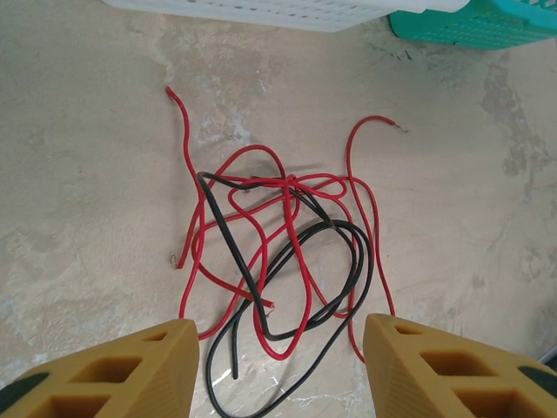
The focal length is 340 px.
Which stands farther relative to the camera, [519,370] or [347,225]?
[347,225]

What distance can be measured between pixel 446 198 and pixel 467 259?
0.237 feet

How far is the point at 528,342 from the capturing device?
0.410m

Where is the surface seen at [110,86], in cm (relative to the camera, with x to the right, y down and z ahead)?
(-10.1, -7.4, 20.6)

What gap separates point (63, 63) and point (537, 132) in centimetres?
56.4

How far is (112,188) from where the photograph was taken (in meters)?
0.202

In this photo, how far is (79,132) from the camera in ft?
0.643

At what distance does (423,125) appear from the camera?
34.9cm

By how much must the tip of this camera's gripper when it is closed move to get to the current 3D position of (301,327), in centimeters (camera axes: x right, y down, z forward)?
(1.8, 5.1, 14.5)

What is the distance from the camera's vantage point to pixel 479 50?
0.416 metres

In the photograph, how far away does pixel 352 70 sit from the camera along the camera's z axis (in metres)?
0.307

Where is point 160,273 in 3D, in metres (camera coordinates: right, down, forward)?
(-0.071, 0.042, 0.211)

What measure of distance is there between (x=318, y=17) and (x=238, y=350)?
24.2 centimetres

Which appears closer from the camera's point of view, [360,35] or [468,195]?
[360,35]

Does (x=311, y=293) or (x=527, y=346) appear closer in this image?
(x=311, y=293)

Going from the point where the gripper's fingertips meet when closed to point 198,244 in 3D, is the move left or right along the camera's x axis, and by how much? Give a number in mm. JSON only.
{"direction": "left", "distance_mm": 49}

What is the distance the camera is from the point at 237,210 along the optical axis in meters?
0.236

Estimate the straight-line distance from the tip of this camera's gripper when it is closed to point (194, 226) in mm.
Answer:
139

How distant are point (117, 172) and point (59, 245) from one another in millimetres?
51

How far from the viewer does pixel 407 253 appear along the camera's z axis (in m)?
0.320

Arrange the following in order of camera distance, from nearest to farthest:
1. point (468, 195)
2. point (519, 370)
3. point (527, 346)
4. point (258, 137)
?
1. point (519, 370)
2. point (258, 137)
3. point (468, 195)
4. point (527, 346)

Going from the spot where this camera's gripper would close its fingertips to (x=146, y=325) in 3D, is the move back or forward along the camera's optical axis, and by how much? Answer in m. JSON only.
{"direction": "forward", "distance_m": 0.110}

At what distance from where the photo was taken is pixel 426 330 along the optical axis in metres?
0.079

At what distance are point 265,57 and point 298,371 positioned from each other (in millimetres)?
240

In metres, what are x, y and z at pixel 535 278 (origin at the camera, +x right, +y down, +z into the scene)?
(0.336, 0.092, 0.432)

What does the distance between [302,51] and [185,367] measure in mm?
264

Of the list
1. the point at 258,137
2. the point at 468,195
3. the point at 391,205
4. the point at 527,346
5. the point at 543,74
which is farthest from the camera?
the point at 543,74
